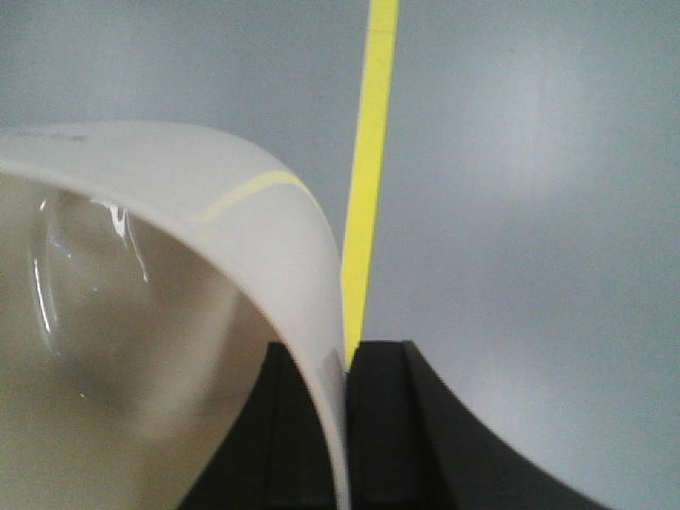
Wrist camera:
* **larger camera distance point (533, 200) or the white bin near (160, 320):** point (533, 200)
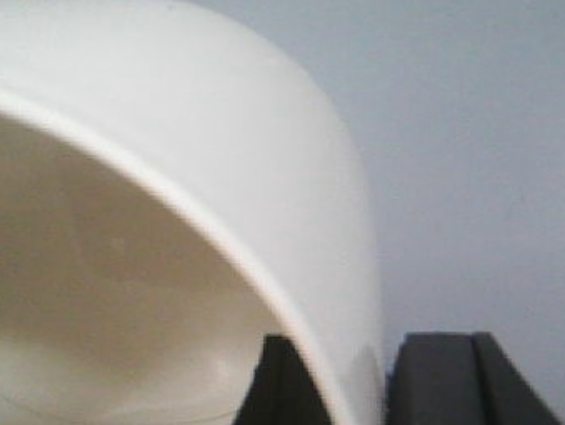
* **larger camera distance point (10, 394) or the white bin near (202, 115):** point (10, 394)
